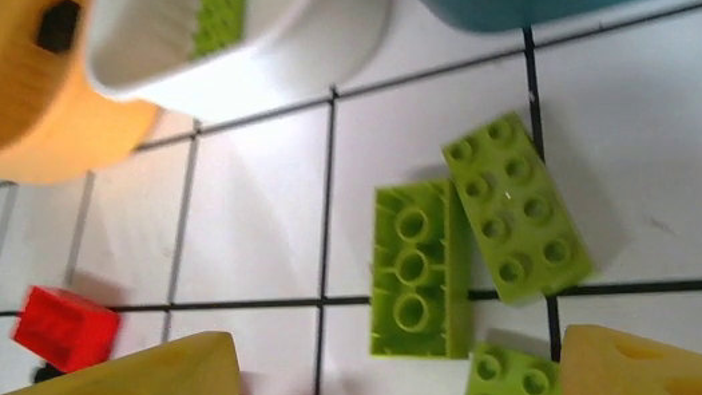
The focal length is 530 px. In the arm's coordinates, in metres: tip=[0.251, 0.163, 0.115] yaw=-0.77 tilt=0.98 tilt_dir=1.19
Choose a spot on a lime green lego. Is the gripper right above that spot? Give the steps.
Lime green lego: pixel (421, 236)
Spot straight below the gripper: (542, 370)
Gap right in the picture ~ -0.035 m
Gap up in the picture ~ 0.047 m
Picture right, in the arm's axes = (cos(yaw), sin(yaw)) = (cos(-0.77), sin(-0.77)) = (0.718, -0.696)
Picture up, in the arm's axes = (-sin(yaw), cos(yaw)) = (0.696, 0.718)
Move = gap right * picture right + gap up * picture up = -0.035 * (0.718, -0.696) + 0.047 * (0.696, 0.718) = (0.008, 0.058) m
Goal = tip + move = (0.251, 0.163) + (0.008, 0.058) = (0.259, 0.221) m
Distance to move = sqrt(0.008**2 + 0.058**2) = 0.059 m
Lined up (within 0.02 m)? 0.059 >= 0.02, so no
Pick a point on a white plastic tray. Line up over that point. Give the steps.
White plastic tray: pixel (314, 32)
Spot straight below the gripper: (542, 370)
Gap right in the picture ~ -0.067 m
Gap up in the picture ~ 0.133 m
Picture right, in the arm's axes = (cos(yaw), sin(yaw)) = (cos(-0.77), sin(-0.77)) = (0.718, -0.696)
Picture up, in the arm's axes = (-sin(yaw), cos(yaw)) = (0.696, 0.718)
Move = gap right * picture right + gap up * picture up = -0.067 * (0.718, -0.696) + 0.133 * (0.696, 0.718) = (0.044, 0.142) m
Goal = tip + move = (0.251, 0.163) + (0.044, 0.142) = (0.295, 0.305) m
Distance to move = sqrt(0.044**2 + 0.142**2) = 0.149 m
Already lined up (within 0.02 m)? 0.149 >= 0.02, so no
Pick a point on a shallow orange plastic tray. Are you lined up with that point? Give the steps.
Shallow orange plastic tray: pixel (6, 122)
Spot straight below the gripper: (542, 370)
Gap right in the picture ~ -0.362 m
Gap up in the picture ~ 0.178 m
Picture right, in the arm's axes = (cos(yaw), sin(yaw)) = (cos(-0.77), sin(-0.77)) = (0.718, -0.696)
Picture up, in the arm's axes = (-sin(yaw), cos(yaw)) = (0.696, 0.718)
Move = gap right * picture right + gap up * picture up = -0.362 * (0.718, -0.696) + 0.178 * (0.696, 0.718) = (-0.136, 0.380) m
Goal = tip + move = (0.251, 0.163) + (-0.136, 0.380) = (0.115, 0.543) m
Distance to move = sqrt((-0.136)**2 + 0.380**2) = 0.404 m
Lined up (within 0.02 m)? 0.404 >= 0.02, so no
